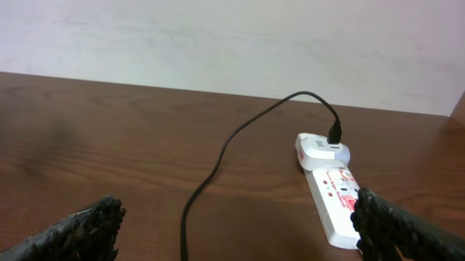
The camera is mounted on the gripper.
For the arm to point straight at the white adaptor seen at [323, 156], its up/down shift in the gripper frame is 10.1cm down.
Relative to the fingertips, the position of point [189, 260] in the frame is lower.
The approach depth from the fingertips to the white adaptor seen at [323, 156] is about 21.3cm.
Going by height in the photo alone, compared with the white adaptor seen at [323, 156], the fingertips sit lower.
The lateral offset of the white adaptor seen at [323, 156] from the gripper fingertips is 12.9cm to the right.
